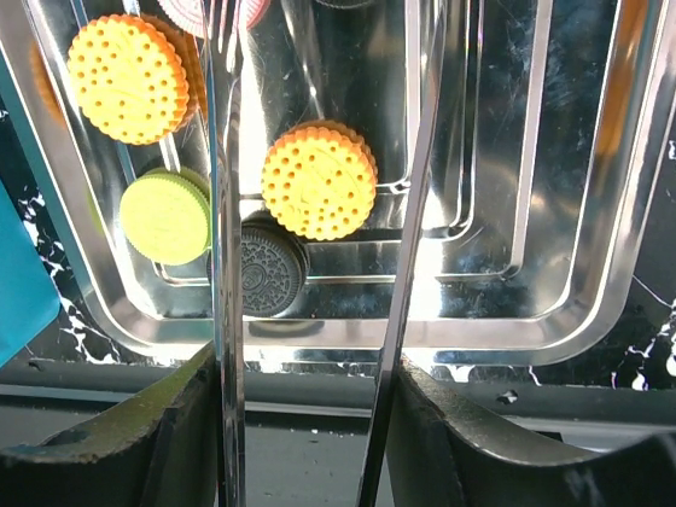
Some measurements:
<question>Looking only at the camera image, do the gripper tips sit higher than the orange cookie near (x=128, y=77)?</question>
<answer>No.</answer>
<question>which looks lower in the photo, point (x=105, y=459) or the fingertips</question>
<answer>Point (x=105, y=459) is lower in the photo.</answer>
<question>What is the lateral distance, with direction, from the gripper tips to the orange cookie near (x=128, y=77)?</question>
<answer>The side offset from the fingertips to the orange cookie near (x=128, y=77) works out to 6.9 cm left.</answer>
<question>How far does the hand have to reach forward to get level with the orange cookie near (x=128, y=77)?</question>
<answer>Moving straight along its axis, the tool tip reaches the level of the orange cookie near (x=128, y=77) after 10.3 cm.</answer>
